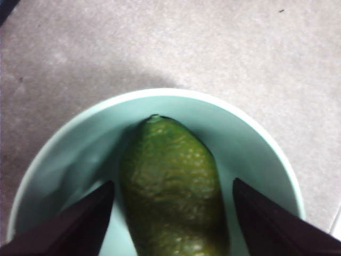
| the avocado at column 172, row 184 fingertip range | 19 millimetres |
